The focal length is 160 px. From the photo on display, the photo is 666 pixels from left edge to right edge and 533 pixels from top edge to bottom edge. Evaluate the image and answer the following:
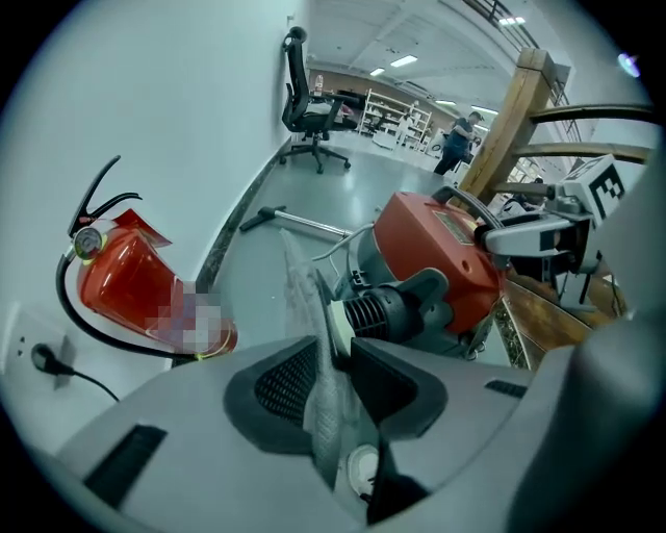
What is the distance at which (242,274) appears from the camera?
1.775 ft

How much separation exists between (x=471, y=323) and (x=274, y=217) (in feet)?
2.478

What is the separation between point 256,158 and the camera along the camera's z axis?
31.15 inches

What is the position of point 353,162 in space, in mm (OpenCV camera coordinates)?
(228, -1152, 1589)

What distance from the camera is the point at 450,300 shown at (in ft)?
0.446

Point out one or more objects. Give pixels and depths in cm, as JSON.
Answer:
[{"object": "connector", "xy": [389, 307], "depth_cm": 13.2}]

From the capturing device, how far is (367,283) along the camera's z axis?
218 mm

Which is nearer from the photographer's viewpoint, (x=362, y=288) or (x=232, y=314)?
(x=362, y=288)

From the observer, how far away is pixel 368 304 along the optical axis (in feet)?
0.445

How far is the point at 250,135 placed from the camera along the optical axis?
62.9cm

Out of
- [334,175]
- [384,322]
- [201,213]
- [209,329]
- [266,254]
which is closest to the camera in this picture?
[384,322]

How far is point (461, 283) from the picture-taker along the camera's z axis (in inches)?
4.70

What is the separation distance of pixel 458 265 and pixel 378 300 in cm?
8.1

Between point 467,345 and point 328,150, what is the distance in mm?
1690

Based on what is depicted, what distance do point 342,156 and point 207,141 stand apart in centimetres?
132.7

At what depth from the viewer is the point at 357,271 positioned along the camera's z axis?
0.228m

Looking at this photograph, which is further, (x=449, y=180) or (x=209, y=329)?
(x=449, y=180)

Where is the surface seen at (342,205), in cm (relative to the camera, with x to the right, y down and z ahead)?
(6.2, -37.8, 96.9)
